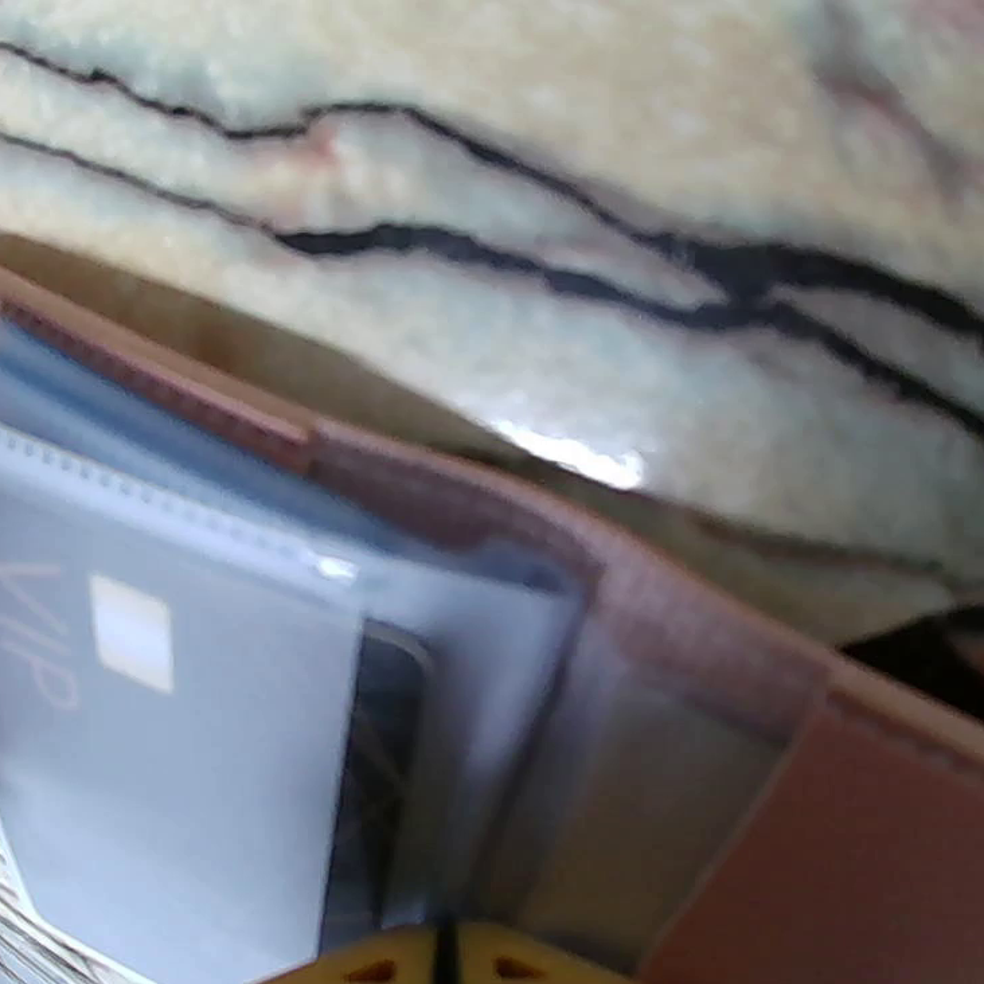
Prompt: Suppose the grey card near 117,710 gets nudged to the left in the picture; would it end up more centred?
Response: no

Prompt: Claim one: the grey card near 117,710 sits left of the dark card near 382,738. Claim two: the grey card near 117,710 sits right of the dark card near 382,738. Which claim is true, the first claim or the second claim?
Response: the first claim

